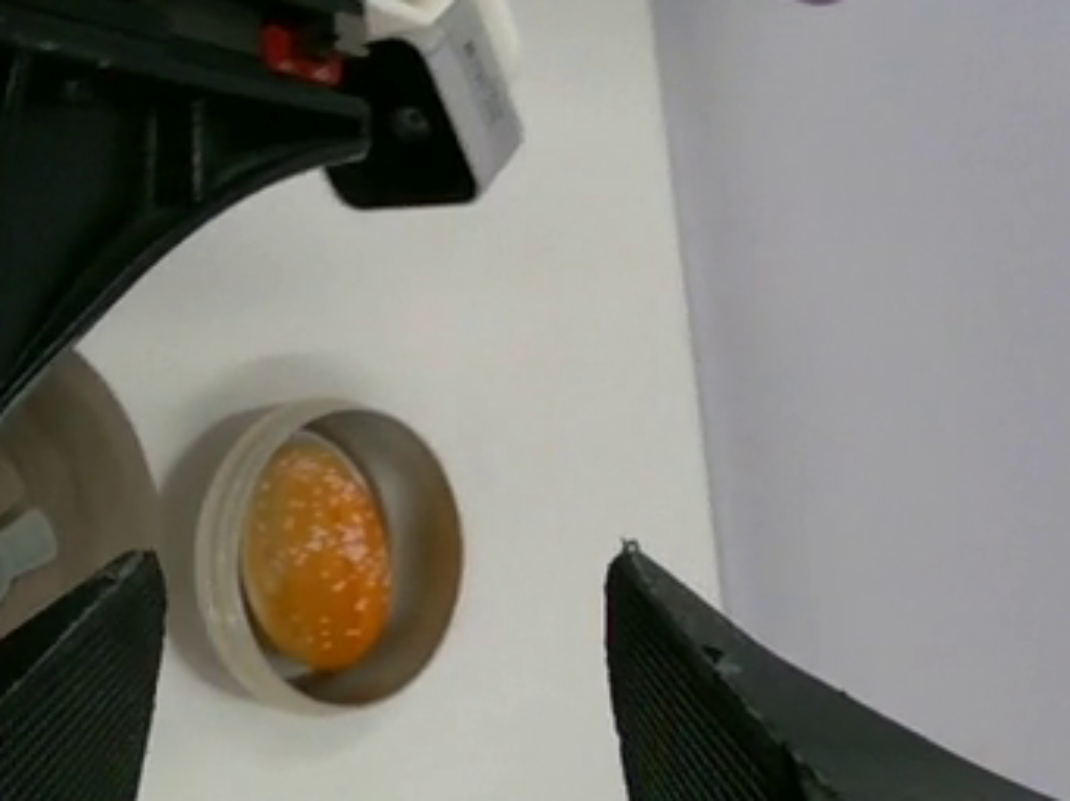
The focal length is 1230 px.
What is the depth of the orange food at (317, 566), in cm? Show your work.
Real size ≈ 8.4 cm
Opposite edges: (317, 439), (317, 668)
Size in pixels = 668 − 439 = 229 px
Depth = focal length × real size / size in pixels = 1230 × 8.4 / 229 = 45.1 cm
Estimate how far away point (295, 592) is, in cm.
44.0
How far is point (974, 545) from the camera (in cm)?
58.9
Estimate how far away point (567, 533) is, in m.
0.599
